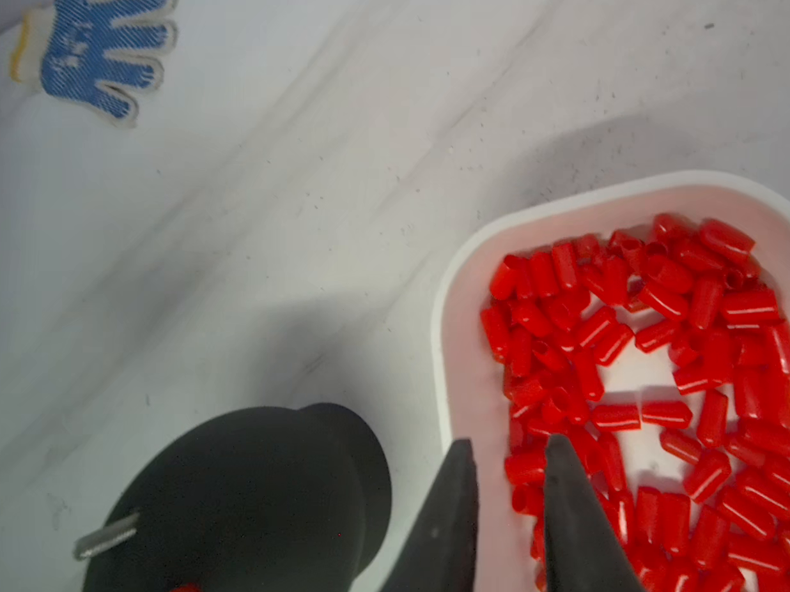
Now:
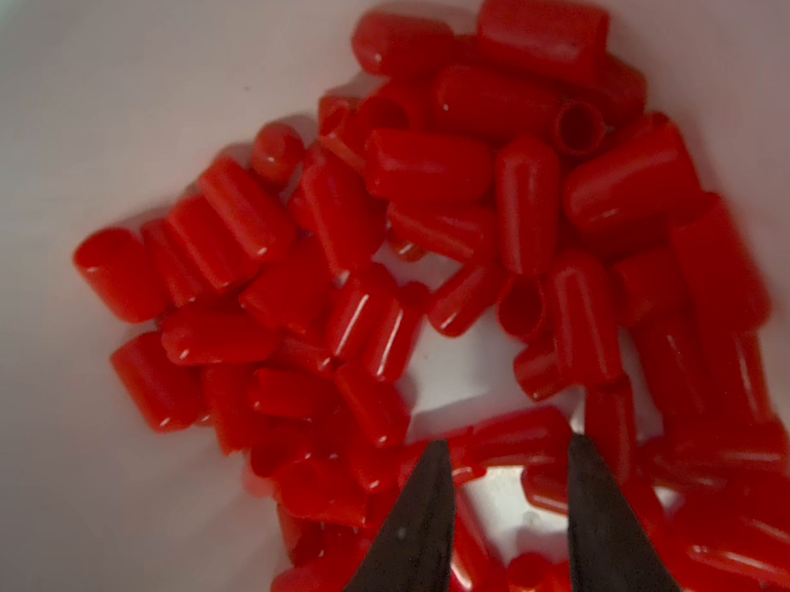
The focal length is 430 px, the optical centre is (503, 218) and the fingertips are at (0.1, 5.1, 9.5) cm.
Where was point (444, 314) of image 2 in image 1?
[646, 339]
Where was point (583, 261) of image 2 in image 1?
[723, 332]
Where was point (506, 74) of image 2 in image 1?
[707, 250]
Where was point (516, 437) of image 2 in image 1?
[662, 411]
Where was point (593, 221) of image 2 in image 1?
[732, 318]
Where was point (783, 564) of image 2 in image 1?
[786, 504]
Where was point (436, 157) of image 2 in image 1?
[675, 272]
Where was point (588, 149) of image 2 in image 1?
[735, 287]
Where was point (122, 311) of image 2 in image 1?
[496, 292]
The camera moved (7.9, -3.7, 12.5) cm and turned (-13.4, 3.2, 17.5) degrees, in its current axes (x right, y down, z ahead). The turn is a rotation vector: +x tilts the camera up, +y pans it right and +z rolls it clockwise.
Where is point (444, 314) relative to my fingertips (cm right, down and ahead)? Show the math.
Match in image 1: (646, 339)
Lens distortion: small
Without the rotation = (646, 339) rotated by (13.4, -3.2, -17.5) degrees = (630, 193)
Shift in x = 630 - 444 = 186 px
Pixels from centre = 630 - 503 = 127 px
Depth = (focal length * move right - pixels from centre * move ahead) / shift = (430 * 7.9 - 127 * 12.5) / 186 = (3397 - 1587.5) / 186 = 1809.5 / 186 = 9.7 cm
Right of the camera: about -1.3 cm
Down from the camera: about 2.0 cm
Offset = (right, down, depth) - fingertips = (-1.3, 2.0, 9.7) - (0.1, 5.1, 9.5) = (-1.4, -3.1, 0.2) cm
Between the fingers? no
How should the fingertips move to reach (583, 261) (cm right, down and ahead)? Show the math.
Match in image 1: (723, 332)
Lens distortion: small
Without the rotation = (723, 332) rotated by (13.4, -3.2, -17.5) degrees = (699, 165)
Shift in x = 699 - 583 = 116 px
Pixels from centre = 699 - 503 = 196 px
Depth = (focal length * move right - pixels from centre * move ahead) / shift = (430 * 7.9 - 196 * 12.5) / 116 = (3397 - 2450) / 116 = 947 / 116 = 8.2 cm
Right of the camera = (x - centre x) * depth / focal length = (583 - 503) * 8.2 / 430 = 1.5 cm
Down from the camera = (y - centre y) * depth / focal length = (261 - 218) * 8.2 / 430 = 0.8 cm
Offset = (right, down, depth) - fingertips = (1.5, 0.8, 8.2) - (0.1, 5.1, 9.5) = (1.4, -4.3, -1.3) cm
Between the fingers? no
